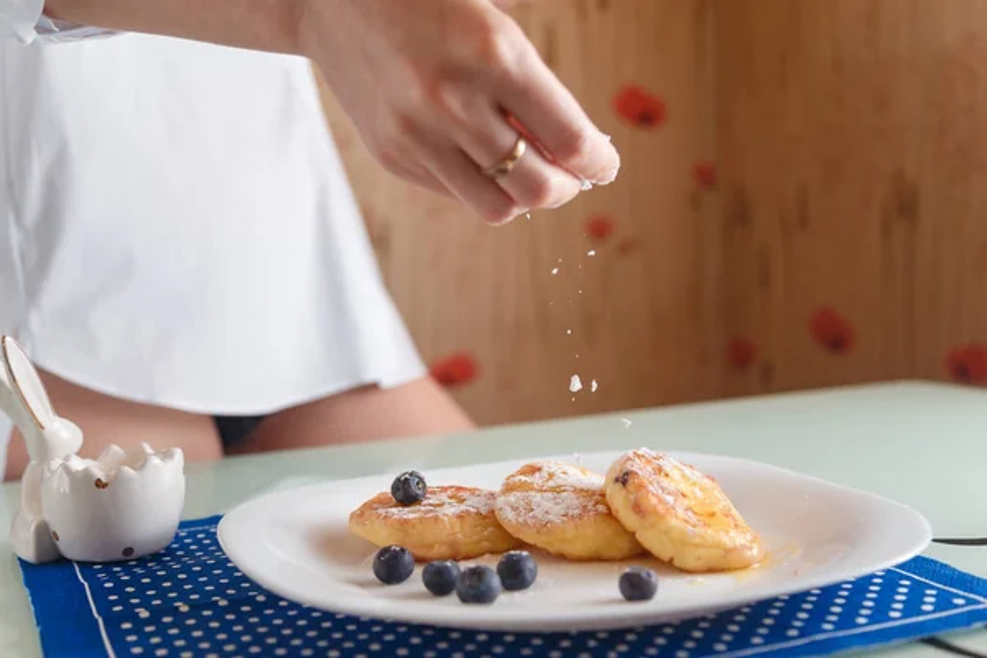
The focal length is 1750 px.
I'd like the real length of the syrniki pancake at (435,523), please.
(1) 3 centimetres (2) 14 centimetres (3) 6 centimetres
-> 3
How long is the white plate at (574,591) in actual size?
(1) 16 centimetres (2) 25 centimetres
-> 2
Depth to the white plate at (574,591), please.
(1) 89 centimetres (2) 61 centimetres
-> 2
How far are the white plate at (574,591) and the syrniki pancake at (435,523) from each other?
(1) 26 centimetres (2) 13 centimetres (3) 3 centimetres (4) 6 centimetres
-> 4
